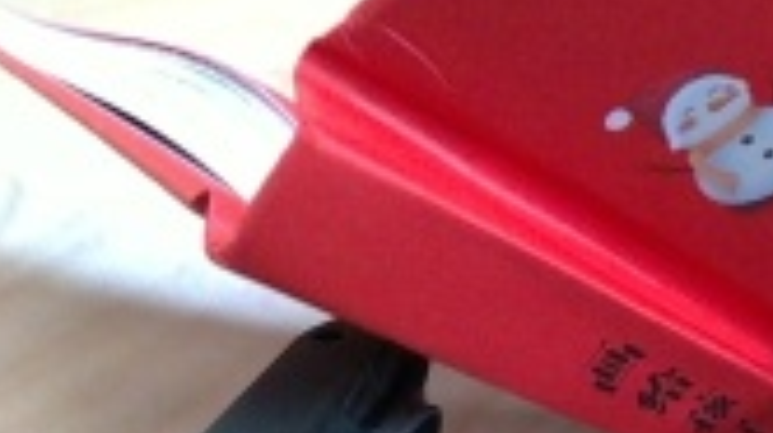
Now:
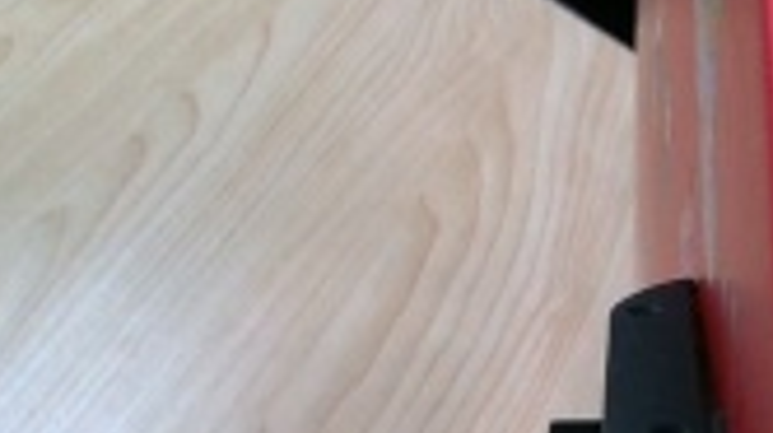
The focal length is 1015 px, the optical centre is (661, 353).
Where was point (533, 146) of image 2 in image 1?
hidden
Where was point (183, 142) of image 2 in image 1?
hidden
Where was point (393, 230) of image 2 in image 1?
hidden
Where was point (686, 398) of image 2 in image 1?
on the gripper
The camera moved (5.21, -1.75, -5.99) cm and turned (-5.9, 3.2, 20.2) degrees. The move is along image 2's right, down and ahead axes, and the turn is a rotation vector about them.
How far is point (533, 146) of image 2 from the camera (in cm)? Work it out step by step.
In image 1: hidden, so can't triangulate
Depth by eye: about 48.5 cm
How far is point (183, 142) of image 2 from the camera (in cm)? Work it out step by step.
In image 1: hidden, so can't triangulate
Depth by eye: about 38.0 cm
